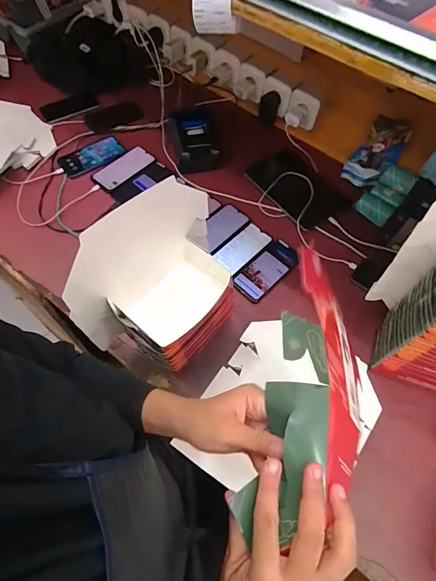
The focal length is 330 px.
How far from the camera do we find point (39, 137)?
967 mm

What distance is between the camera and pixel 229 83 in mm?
991

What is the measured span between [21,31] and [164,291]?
0.982 m

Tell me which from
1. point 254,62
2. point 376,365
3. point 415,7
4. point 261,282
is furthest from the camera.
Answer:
point 254,62

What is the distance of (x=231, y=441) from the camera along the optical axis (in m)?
0.279

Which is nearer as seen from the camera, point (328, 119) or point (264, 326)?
point (264, 326)

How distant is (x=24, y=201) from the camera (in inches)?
33.49

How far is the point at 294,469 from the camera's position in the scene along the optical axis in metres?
0.258

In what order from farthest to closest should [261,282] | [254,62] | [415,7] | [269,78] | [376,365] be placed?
[254,62], [269,78], [261,282], [376,365], [415,7]

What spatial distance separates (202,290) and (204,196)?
24.1cm

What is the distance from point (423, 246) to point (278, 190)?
542 mm

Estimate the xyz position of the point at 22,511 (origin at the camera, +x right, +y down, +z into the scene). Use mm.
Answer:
(-109, 124, 174)

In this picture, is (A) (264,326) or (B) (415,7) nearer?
(B) (415,7)

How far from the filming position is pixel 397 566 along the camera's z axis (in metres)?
0.501

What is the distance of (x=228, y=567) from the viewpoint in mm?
238

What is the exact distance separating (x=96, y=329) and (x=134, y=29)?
36.59 inches

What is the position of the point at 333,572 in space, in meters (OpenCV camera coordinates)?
(0.080, 0.197, 0.215)

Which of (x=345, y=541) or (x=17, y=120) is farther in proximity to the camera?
(x=17, y=120)

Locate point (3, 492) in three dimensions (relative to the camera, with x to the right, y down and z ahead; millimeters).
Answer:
(-116, 110, 169)

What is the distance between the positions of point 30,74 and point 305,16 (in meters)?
1.109

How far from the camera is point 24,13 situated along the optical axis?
115.3cm

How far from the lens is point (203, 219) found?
1.972 ft

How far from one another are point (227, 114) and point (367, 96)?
1.192 ft
